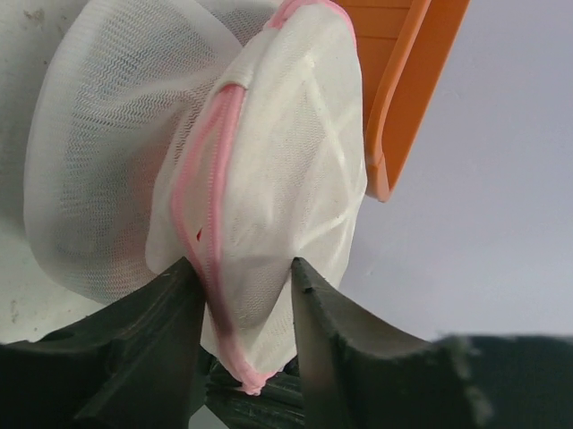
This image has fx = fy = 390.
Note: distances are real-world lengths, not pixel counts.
From the spot at pixel column 479, row 153 to the spot at pixel column 535, row 24 it is 216 mm.
In camera coordinates, the spot at pixel column 178, row 192 has a depth of 117 mm.
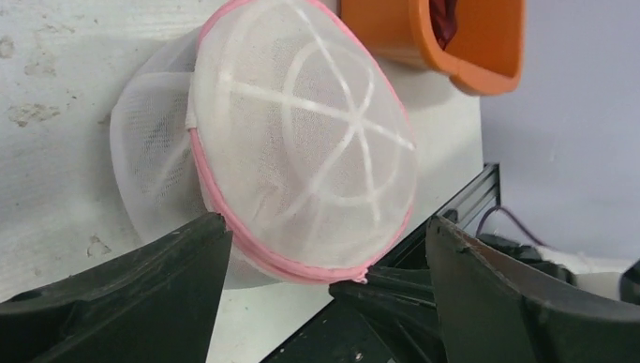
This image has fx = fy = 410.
From the spot at pixel column 464, row 40 to the spot at pixel column 581, row 305 it is 524 mm.
In camera coordinates, the spot at pixel column 261, row 96 has a depth of 184 mm.
